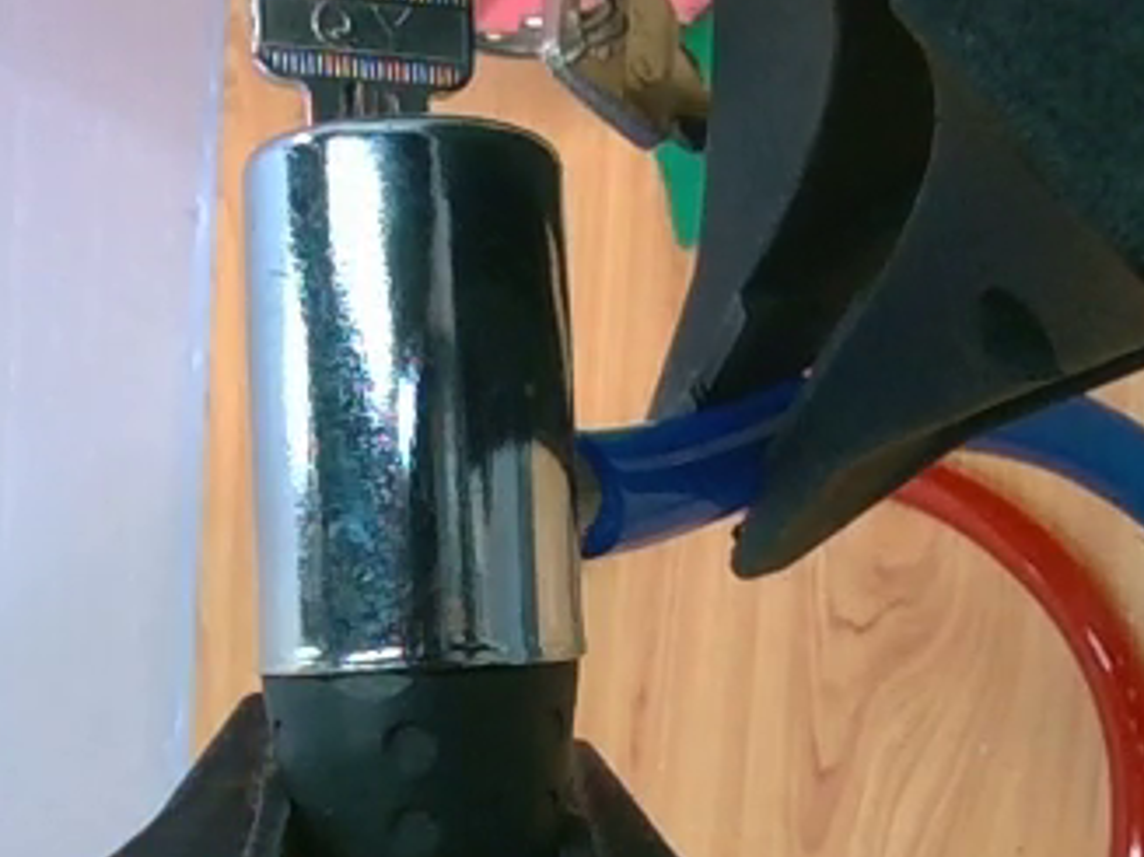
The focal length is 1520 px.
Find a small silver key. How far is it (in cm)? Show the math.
Pixel: (365, 36)
Edges: (253, 1), (470, 1)
Size in the image = 470 − 253 = 217 px
Physical size ≈ 1.6 cm
Depth = focal length × physical size ÷ size in the image = 1520 × 1.6 ÷ 217 = 11.2 cm
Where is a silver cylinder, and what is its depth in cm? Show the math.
Pixel: (407, 257)
Edges: (397, 119), (423, 664)
Size in the image = √((423 − 397)² + (664 − 119)²) = 546 px
Physical size ≈ 3.6 cm
Depth = focal length × physical size ÷ size in the image = 1520 × 3.6 ÷ 546 = 10.0 cm
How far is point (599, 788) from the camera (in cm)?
12.3
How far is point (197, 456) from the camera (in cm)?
65.2
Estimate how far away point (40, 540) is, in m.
0.613
